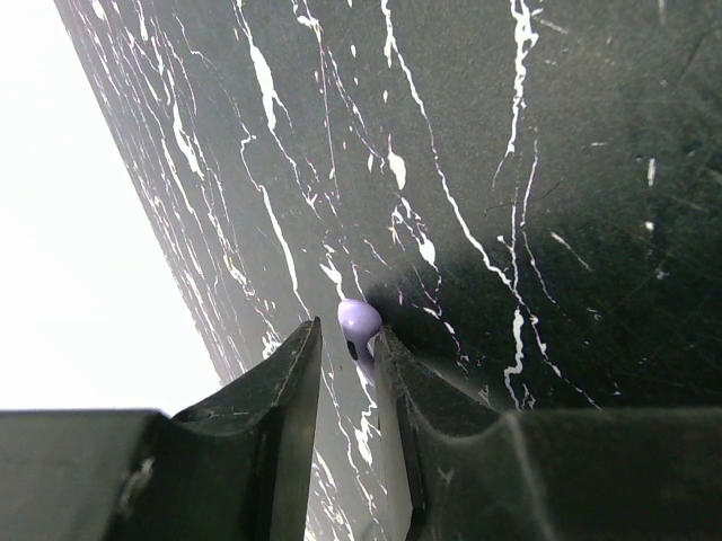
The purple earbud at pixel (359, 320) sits 9 millimetres from the gripper's fingertips.
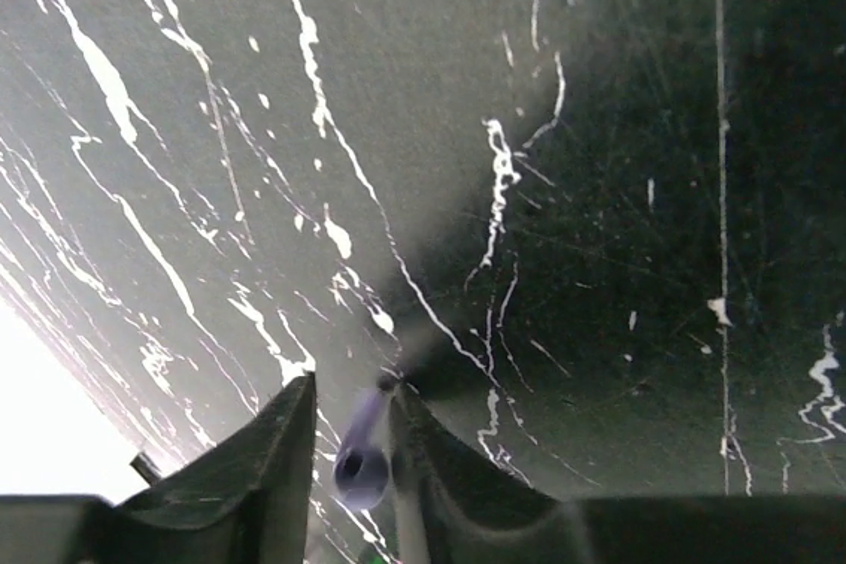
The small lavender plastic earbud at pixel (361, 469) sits 22 millimetres from the gripper's fingertips.
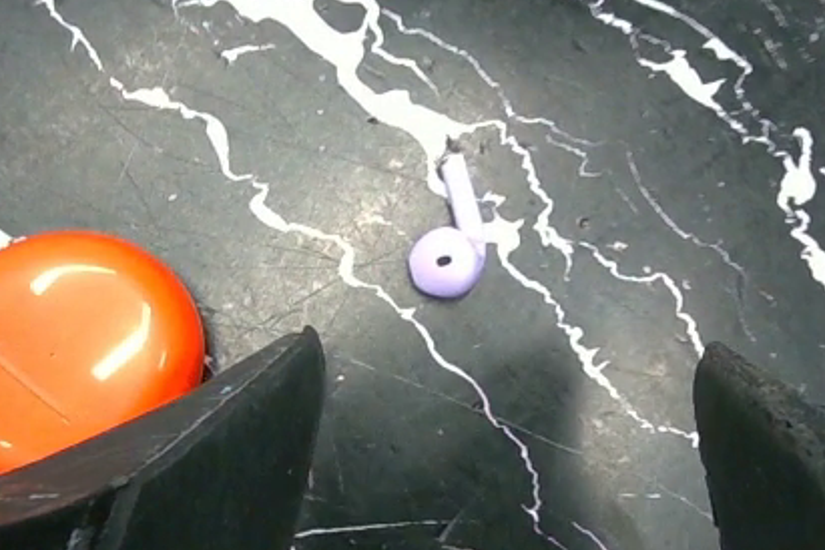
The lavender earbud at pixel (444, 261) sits 33 millimetres from the gripper's fingertips.
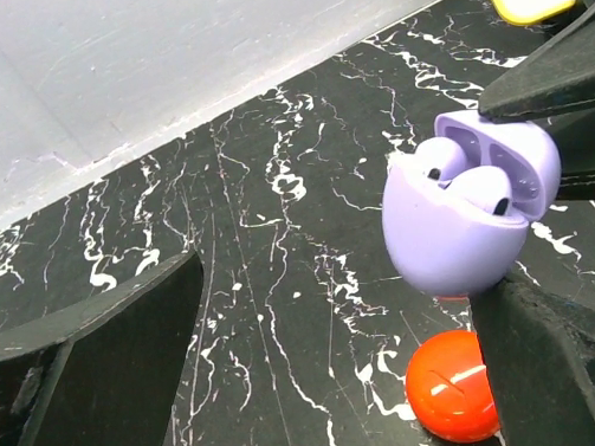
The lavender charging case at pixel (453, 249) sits 51 millimetres from the gripper's fingertips.
